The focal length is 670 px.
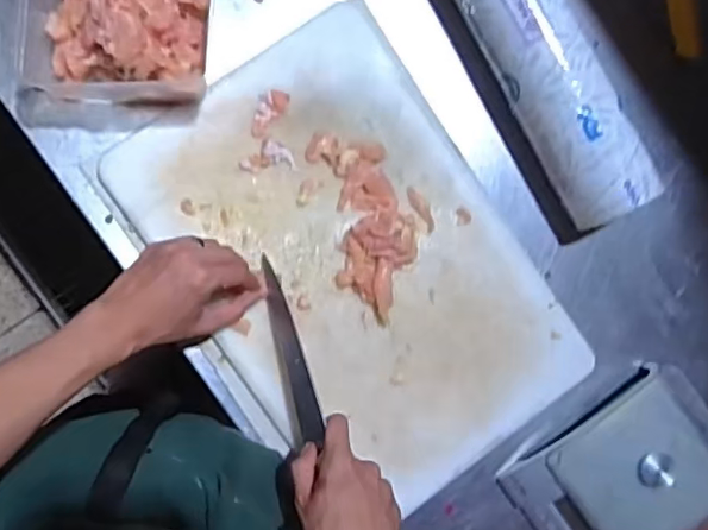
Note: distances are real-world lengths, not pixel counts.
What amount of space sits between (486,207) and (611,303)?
6.62 inches

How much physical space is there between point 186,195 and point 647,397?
1.599 feet

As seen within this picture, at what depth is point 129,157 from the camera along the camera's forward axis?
0.62 m

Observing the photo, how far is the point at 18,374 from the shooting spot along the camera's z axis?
1.481 ft

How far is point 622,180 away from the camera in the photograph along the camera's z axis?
0.63m

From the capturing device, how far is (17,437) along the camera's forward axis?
429 millimetres

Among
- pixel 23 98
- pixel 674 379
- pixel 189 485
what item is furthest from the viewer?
pixel 674 379

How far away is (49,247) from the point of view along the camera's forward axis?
4.533 feet

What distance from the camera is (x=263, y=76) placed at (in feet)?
2.14

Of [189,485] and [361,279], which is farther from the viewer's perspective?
[361,279]

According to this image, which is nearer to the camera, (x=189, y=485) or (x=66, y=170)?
(x=189, y=485)

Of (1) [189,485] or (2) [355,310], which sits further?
(2) [355,310]

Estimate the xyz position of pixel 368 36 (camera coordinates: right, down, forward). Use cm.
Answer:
(1.2, -22.6, 67.3)

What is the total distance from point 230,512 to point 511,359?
0.32m

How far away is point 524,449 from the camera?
0.67 meters

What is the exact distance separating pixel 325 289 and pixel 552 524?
32.2cm

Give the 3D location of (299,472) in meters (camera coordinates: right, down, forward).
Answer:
(-0.046, 0.173, 0.549)

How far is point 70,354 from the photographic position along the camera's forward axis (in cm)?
48.7

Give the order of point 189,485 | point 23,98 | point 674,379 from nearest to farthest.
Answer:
point 189,485
point 23,98
point 674,379

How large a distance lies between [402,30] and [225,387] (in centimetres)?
39.9

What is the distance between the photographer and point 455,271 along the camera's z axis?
0.67 metres

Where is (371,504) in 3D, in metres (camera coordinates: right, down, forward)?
(0.013, 0.185, 0.514)

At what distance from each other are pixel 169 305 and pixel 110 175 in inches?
6.47
